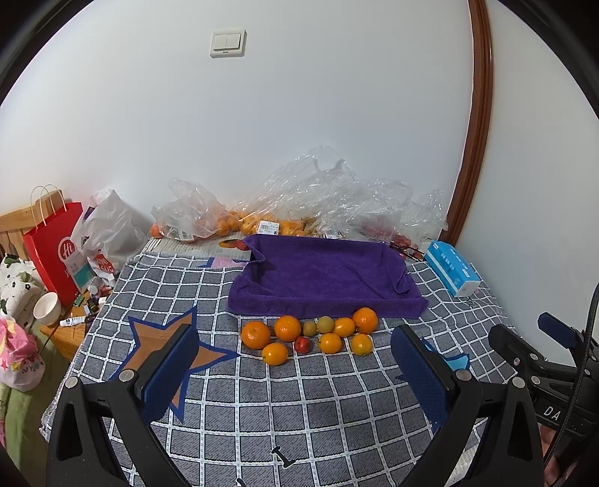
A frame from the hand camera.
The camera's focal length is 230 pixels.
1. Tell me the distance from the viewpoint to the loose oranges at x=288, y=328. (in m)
It's 0.324m away.
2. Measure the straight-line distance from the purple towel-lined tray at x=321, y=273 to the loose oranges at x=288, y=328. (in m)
It's about 0.181m.
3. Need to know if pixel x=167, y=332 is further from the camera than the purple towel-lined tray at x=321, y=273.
no
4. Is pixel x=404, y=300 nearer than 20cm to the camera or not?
no
